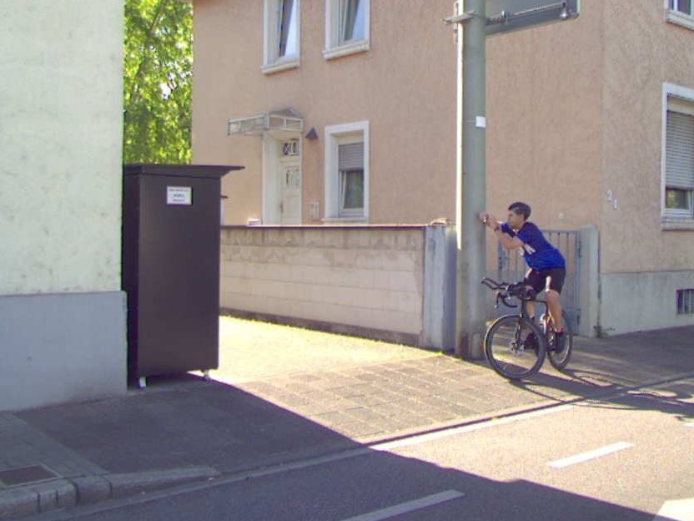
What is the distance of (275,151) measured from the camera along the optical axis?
18.5 meters

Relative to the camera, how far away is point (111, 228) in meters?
7.11

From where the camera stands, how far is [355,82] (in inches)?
637

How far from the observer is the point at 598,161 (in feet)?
40.3

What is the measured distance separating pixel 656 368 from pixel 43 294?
6.88 m

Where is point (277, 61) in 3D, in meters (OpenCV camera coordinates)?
(-1.55, -4.19, 17.97)

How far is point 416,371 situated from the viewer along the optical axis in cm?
869

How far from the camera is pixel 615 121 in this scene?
12324 millimetres

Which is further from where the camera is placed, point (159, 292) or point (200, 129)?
point (200, 129)

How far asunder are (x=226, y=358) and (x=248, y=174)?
34.4 feet

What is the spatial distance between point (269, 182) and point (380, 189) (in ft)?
12.1

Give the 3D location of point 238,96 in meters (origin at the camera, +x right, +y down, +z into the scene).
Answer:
(-2.55, -3.70, 19.24)

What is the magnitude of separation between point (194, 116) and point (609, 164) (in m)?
11.7

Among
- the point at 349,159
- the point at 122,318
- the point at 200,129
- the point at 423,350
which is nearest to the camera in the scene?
the point at 122,318

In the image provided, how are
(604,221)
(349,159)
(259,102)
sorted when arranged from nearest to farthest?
(604,221), (349,159), (259,102)

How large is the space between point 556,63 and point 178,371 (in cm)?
781

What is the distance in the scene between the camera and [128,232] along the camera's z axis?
296 inches

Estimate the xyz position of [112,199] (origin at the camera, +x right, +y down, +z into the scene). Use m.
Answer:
(-2.04, -0.51, 7.10)

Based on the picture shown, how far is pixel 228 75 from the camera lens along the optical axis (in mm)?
19604

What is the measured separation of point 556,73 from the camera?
12755 millimetres

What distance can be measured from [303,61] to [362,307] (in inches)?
313

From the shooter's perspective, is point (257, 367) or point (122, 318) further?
point (257, 367)

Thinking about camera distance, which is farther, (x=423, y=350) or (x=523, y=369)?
(x=423, y=350)
